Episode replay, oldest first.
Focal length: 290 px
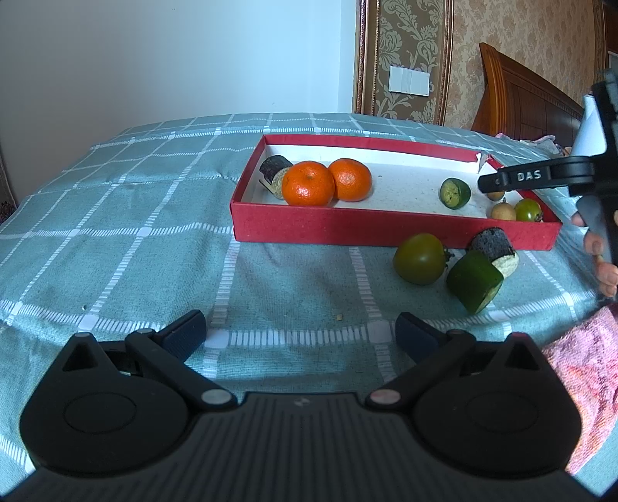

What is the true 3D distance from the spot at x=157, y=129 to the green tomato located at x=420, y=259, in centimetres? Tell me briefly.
About 60.5 cm apart.
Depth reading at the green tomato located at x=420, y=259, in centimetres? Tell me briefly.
About 16.8 cm.
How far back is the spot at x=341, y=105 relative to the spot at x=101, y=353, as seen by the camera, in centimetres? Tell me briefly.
by 77.7 cm
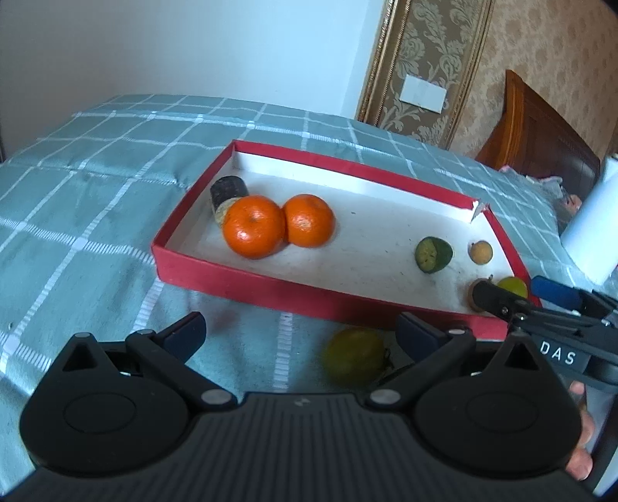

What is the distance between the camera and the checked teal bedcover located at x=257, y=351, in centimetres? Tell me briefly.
About 15.7 cm from the camera.
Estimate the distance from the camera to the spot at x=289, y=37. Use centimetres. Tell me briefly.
The spot at x=289, y=37 sits about 65.1 cm away.
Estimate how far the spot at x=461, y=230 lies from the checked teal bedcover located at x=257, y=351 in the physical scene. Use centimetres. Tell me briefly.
Best guess: 27.5 cm.
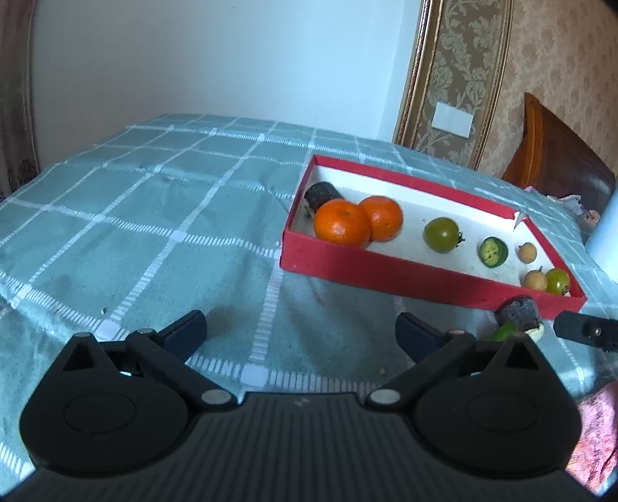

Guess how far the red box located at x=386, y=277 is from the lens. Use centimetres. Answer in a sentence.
The camera is 19.0 cm from the red box located at x=386, y=277.
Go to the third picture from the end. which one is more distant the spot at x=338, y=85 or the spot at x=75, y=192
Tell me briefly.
The spot at x=338, y=85 is farther.
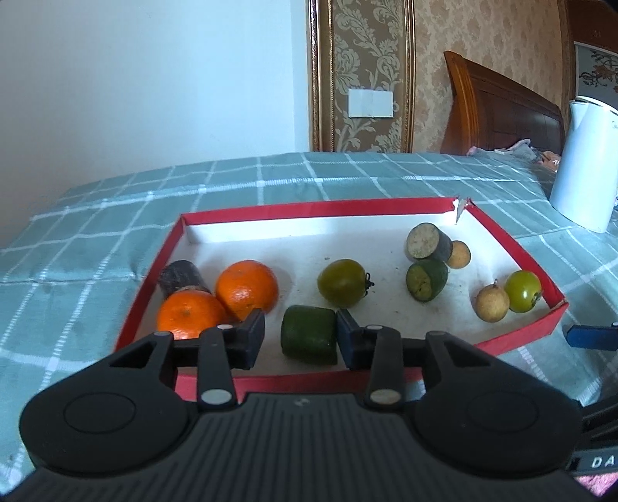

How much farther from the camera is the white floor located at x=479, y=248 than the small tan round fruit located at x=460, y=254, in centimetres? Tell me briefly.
3.6 cm farther.
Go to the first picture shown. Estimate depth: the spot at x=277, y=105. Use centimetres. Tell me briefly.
82.1 cm, roughly.
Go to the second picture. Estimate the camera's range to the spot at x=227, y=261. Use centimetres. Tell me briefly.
20.2 cm, roughly.
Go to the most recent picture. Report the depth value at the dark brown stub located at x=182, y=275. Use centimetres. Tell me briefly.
Estimated at 18.9 cm.
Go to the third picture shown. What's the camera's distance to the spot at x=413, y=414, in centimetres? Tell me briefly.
I'd say 5.3 cm.
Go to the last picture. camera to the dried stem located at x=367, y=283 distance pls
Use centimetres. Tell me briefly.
It's roughly 19.7 cm from the lens.
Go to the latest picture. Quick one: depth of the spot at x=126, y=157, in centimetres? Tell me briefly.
The depth is 66.6 cm.
